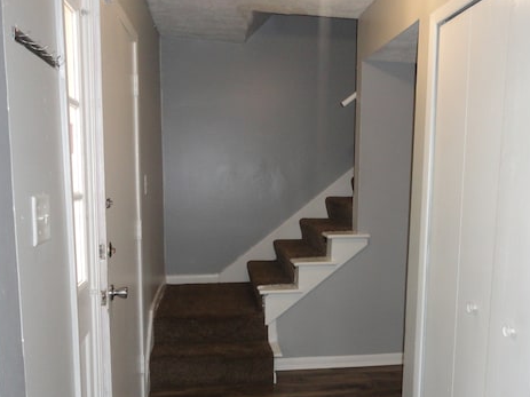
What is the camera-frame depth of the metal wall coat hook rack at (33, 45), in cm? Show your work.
Edges: (12, 31), (60, 65)
Physical size across the view ≈ 13.5 cm
Size in the image = √((60 - 12)² + (65 - 31)²) = 59 px
Focal length ≈ 500 px
Distance = focal length × physical size / size in the image = 500 × 13.5 / 59 = 114.4 cm
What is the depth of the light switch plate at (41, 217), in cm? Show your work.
Edges: (39, 194), (41, 244)
Physical size across the view ≈ 11.8 cm
Size in the image = √((41 - 39)² + (244 - 194)²) = 50 px
Distance = focal length × physical size / size in the image = 500 × 11.8 / 50 = 118.0 cm
